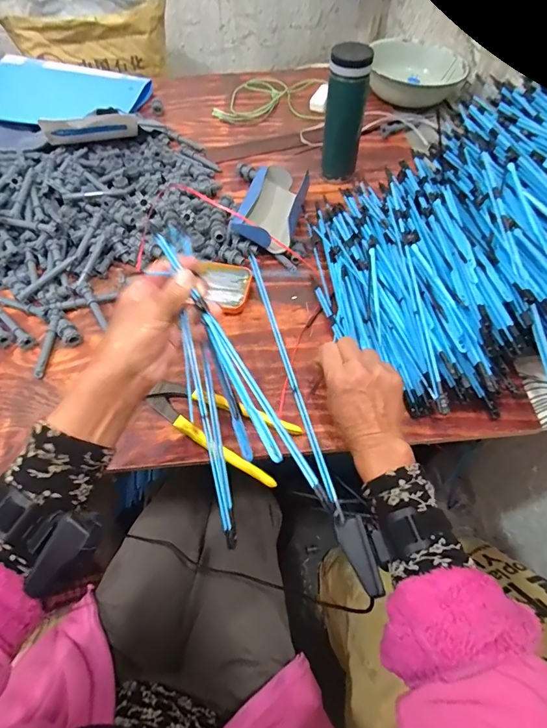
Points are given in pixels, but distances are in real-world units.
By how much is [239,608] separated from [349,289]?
463 millimetres

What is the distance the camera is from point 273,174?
66.4 centimetres

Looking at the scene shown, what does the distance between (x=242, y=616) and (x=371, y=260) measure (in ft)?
1.68

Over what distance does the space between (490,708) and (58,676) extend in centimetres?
43.9

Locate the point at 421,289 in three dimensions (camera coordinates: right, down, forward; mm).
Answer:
(181, -91, 479)

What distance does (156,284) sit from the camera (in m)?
0.36

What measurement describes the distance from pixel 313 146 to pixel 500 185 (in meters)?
0.41

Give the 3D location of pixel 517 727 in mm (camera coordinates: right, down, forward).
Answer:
(147, 220, 237)

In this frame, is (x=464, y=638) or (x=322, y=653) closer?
(x=464, y=638)

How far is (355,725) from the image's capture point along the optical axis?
0.55 metres

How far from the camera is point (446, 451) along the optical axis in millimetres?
1051

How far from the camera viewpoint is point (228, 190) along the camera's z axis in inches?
27.55

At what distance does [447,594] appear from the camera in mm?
295

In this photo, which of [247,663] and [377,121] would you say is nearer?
[247,663]

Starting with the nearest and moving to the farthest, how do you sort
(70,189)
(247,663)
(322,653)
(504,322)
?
(504,322), (247,663), (70,189), (322,653)

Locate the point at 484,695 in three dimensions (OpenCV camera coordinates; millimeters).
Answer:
(138, 216, 255)

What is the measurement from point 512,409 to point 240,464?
0.33m

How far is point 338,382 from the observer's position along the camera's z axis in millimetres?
413

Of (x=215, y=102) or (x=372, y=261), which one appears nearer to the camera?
(x=372, y=261)

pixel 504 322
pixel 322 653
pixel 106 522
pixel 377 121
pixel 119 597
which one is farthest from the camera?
pixel 106 522

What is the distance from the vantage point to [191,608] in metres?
0.58

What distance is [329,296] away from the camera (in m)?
0.55

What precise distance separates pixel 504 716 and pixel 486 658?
0.098 ft
